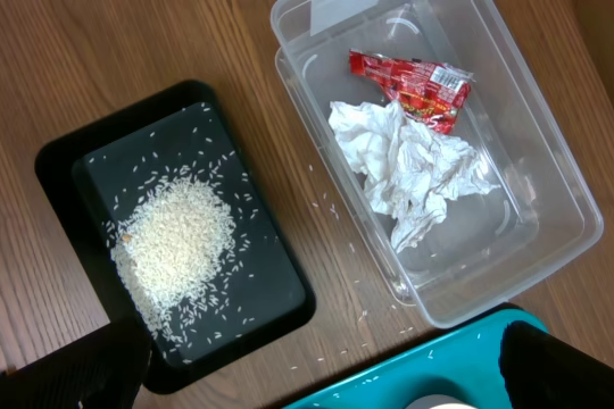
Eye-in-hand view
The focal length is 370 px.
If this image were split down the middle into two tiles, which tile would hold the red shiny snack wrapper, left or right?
right
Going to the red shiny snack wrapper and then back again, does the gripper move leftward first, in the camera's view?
no
